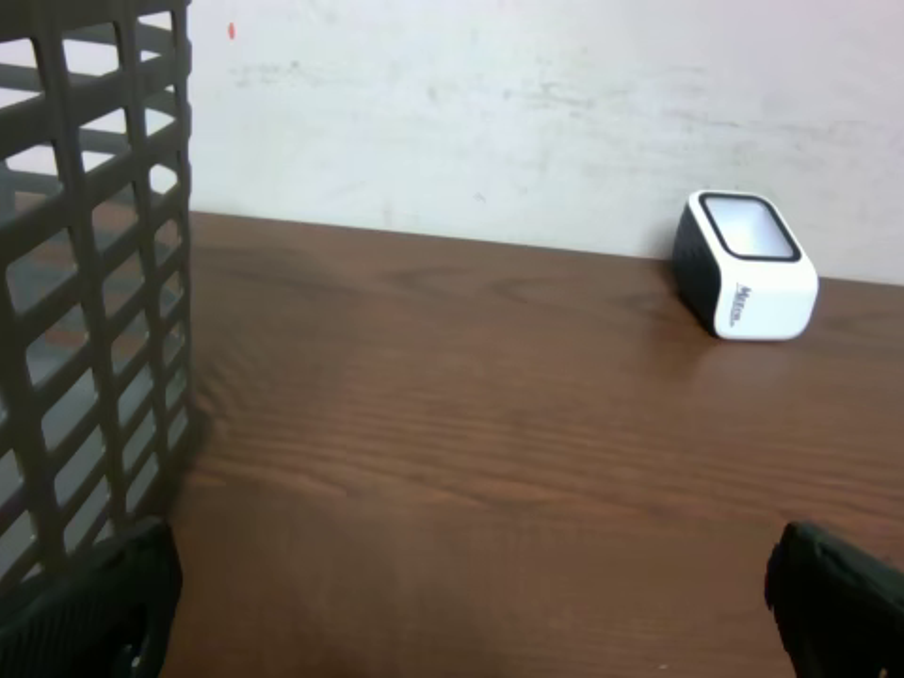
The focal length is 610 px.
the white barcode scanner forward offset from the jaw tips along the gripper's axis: 0.378 meters
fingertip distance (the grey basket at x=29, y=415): 0.131 meters
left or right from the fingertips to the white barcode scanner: right
